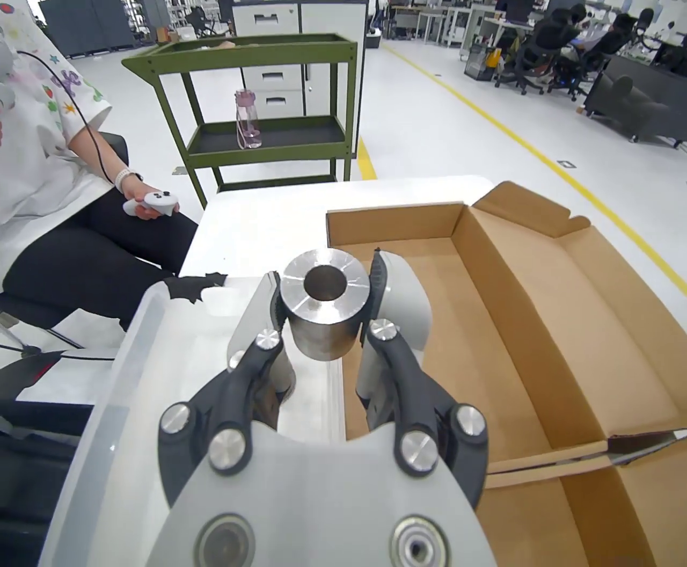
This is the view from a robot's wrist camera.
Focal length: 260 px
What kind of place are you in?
I'm in a large, bright indoor workspace with a pale floor, desks and office chairs.
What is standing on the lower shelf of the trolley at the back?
It's a pinkish-purple see-through bottle with a strap.
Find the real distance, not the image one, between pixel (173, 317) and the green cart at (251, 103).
About 3.2 feet, straight-line.
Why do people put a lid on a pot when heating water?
A lid traps heat and steam, so the water boils sooner.
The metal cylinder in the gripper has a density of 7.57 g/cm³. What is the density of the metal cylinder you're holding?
7.57 g/cm³
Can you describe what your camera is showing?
My gripper is holding a metal cylinder with a hole in it above a white work area, with open cardboard packaging to the right, a person seated to the left and a shelved trolley behind.
